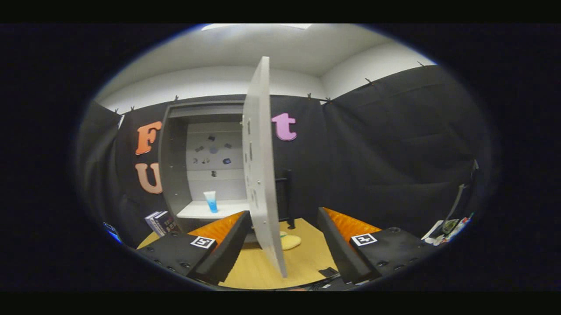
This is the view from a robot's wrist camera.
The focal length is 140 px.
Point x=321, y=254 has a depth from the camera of 63.5 cm.
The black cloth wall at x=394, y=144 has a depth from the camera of 74.7 cm.
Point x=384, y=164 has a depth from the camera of 83.0 cm.
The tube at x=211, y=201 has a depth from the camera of 54.7 cm.
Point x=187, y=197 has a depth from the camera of 66.2 cm.
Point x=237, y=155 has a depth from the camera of 81.2 cm.
